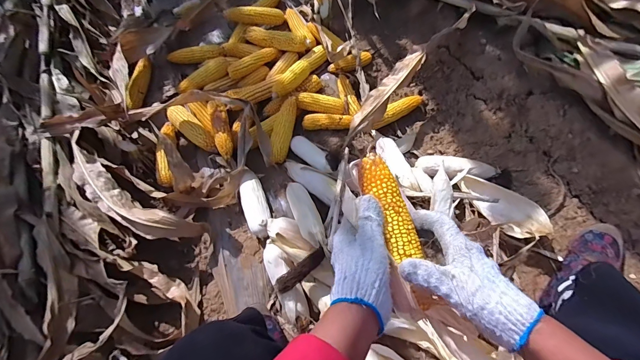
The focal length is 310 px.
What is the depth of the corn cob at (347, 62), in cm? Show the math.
Edge pixels: (328, 71), (371, 55)
Physical size ≈ 15.0 cm
Size in pixels = √((371 - 328)² + (71 - 55)²) = 46 px
Depth = focal length · physical size / size in pixels = 310 · 15.0 / 46 = 101.1 cm
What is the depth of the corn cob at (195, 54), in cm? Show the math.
Edge pixels: (167, 59), (224, 49)
Physical size ≈ 18.6 cm
Size in pixels = √((224 - 167)² + (59 - 49)²) = 58 px
Depth = focal length · physical size / size in pixels = 310 · 18.6 / 58 = 99.4 cm
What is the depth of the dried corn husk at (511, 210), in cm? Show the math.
Edge pixels: (457, 183), (553, 231)
Physical size ≈ 25.2 cm
Size in pixels = √((553 - 457)² + (231 - 183)²) = 107 px
Depth = focal length · physical size / size in pixels = 310 · 25.2 / 107 = 73.0 cm
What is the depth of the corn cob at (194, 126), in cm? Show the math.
Edge pixels: (171, 106), (212, 152)
Physical size ≈ 17.8 cm
Size in pixels = √((212 - 171)² + (152 - 106)²) = 62 px
Depth = focal length · physical size / size in pixels = 310 · 17.8 / 62 = 89.0 cm
